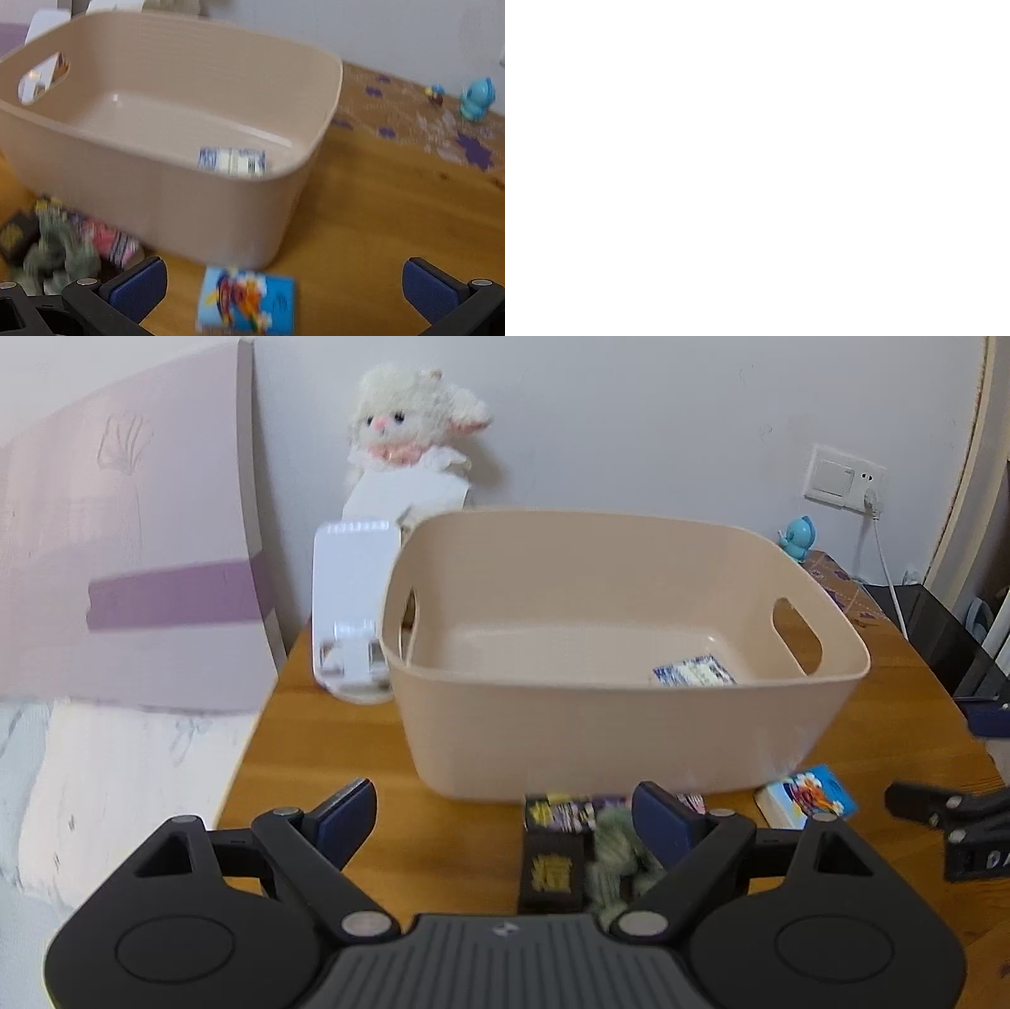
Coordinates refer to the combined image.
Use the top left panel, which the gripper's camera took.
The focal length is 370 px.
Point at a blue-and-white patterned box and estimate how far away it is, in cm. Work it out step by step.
Pixel: (232, 161)
Edges: (198, 161), (266, 162)
Apparent size = sqrt((266 - 198)**2 + (162 - 161)**2) = 68 px
Real size ~ 6.4 cm
Distance from the camera = focal length * real size / apparent size = 370 * 6.4 / 68 = 34.8 cm
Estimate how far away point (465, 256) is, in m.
0.33
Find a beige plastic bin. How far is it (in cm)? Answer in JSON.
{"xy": [204, 194], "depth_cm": 20.5}
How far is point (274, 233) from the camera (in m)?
0.25
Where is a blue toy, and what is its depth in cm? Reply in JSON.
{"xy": [478, 98], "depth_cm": 51.0}
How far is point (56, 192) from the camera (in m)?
0.26
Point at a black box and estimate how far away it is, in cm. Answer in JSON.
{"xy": [12, 238], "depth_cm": 22.8}
